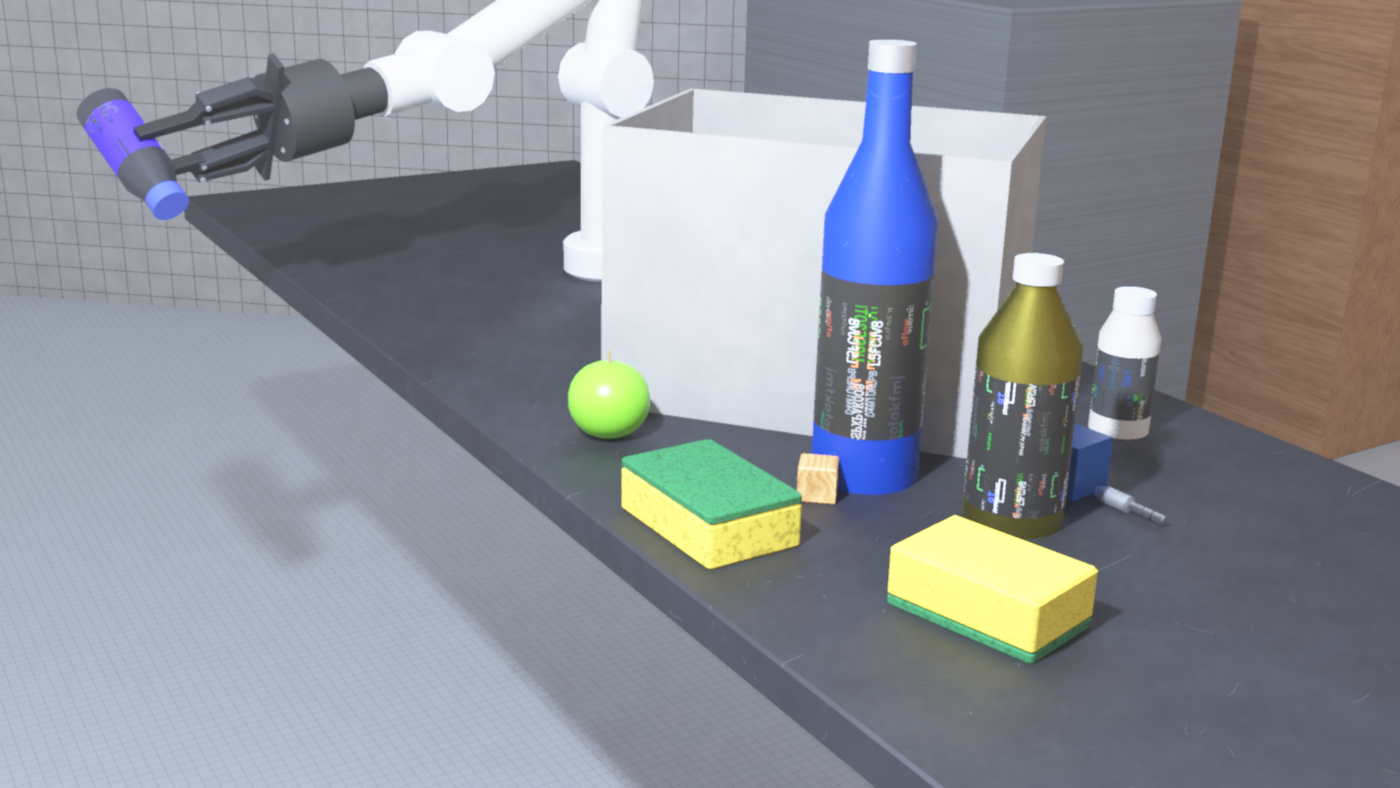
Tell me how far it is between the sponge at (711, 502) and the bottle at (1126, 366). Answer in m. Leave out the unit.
0.381
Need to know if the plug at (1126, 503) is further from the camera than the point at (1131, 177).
No
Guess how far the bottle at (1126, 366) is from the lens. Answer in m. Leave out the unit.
1.142
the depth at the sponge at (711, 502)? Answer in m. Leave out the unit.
0.943
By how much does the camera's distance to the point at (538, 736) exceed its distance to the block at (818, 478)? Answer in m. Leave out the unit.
0.974
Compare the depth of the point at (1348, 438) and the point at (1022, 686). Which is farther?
point at (1348, 438)
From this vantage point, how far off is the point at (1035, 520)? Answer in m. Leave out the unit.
0.986
